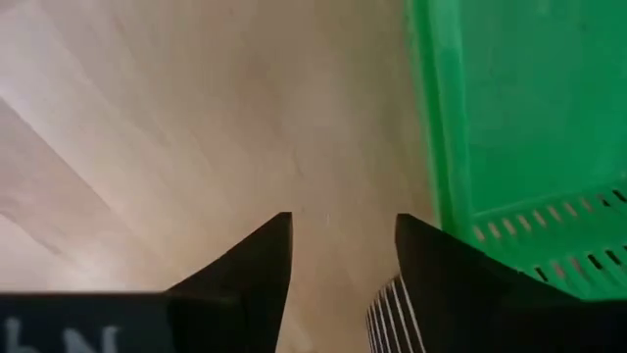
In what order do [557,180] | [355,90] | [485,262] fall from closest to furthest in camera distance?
[485,262]
[355,90]
[557,180]

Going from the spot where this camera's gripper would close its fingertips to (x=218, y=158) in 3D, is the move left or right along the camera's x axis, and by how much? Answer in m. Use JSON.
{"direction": "left", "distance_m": 0.050}

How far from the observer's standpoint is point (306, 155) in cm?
13.4

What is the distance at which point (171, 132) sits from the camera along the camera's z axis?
0.405 feet

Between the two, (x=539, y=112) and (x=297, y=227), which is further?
(x=297, y=227)

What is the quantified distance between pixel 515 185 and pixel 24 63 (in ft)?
0.653

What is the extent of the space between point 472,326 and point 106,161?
0.138 metres

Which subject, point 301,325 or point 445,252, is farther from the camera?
point 301,325

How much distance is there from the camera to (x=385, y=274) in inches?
7.28

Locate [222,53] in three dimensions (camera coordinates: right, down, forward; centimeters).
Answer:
(-3.1, -4.2, 10.8)

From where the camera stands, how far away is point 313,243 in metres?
0.166

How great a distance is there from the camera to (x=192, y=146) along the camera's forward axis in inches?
5.02

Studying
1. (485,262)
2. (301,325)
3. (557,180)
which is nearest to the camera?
(485,262)

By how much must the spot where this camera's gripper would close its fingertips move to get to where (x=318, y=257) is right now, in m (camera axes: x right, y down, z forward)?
(-0.008, 0.025, 0.063)

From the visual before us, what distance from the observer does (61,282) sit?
0.520 feet

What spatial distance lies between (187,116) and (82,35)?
0.040 metres

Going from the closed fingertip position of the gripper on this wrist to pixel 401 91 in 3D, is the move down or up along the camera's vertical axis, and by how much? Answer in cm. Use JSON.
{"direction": "up", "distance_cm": 5.1}

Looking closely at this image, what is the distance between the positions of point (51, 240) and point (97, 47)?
0.304 ft

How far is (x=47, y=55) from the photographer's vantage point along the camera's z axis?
0.340ft

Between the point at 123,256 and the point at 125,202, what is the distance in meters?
0.035

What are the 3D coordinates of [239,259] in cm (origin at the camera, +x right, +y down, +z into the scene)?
(-1.7, 1.9, 7.1)

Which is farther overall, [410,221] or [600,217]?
[600,217]

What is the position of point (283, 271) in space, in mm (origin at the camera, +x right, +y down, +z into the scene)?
(-9, 30, 99)

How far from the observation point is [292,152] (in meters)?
0.132

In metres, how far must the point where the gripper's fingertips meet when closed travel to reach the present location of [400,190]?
0.051

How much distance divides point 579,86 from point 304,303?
17.3 cm

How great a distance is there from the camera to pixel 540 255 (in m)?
0.137
